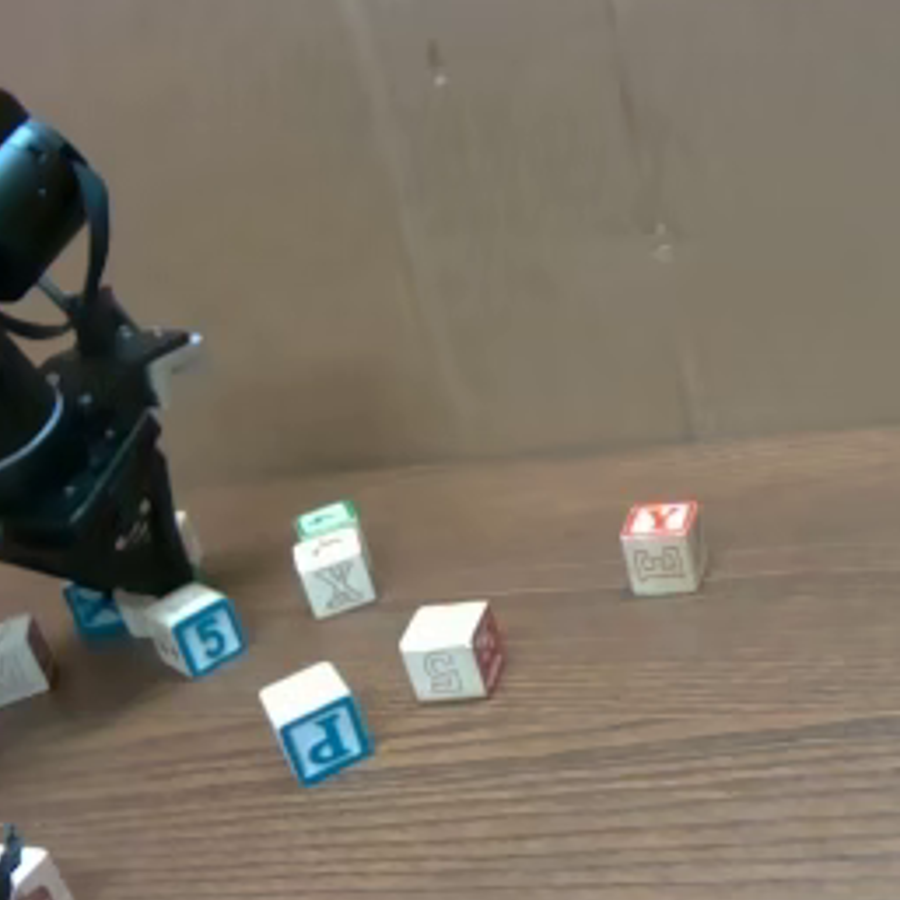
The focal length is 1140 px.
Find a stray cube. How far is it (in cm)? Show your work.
Location: (663, 541)
Edges: (657, 506), (670, 593)
Apparent span = √((670 − 657)² + (593 − 506)²) = 88 px
True span ≈ 3.9 cm
Depth = focal length × true span ÷ apparent span = 1140 × 3.9 ÷ 88 = 50.5 cm
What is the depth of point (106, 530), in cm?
48.5
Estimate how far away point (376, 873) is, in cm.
38.0
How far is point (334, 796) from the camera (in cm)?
42.2
